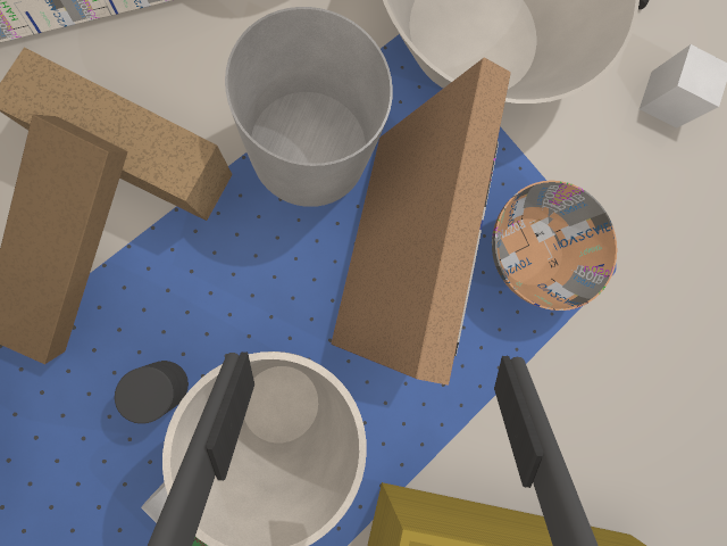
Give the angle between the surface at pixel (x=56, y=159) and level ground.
25°
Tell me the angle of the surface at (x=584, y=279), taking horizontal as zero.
61°
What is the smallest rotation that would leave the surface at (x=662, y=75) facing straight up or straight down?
90°
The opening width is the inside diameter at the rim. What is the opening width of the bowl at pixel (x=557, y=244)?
3 in
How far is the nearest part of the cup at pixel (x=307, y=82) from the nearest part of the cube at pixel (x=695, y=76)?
9 in
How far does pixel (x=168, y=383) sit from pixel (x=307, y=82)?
9 in
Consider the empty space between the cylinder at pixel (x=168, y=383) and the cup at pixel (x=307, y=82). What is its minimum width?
5 in
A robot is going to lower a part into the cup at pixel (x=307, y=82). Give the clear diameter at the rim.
3 in
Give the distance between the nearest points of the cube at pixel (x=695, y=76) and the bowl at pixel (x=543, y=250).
5 in
